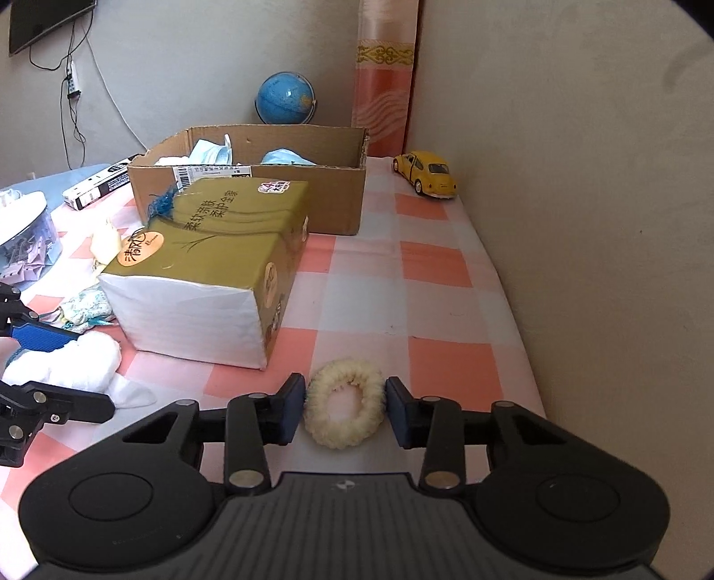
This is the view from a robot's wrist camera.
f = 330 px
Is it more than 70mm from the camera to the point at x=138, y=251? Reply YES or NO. YES
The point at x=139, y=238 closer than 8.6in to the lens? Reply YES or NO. YES
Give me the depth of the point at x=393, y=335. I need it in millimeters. It's roughly 203mm from the lens.
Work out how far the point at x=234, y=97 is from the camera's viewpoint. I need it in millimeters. Maybe 1060mm.
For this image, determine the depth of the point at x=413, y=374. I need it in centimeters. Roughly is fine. Looks like 18cm.
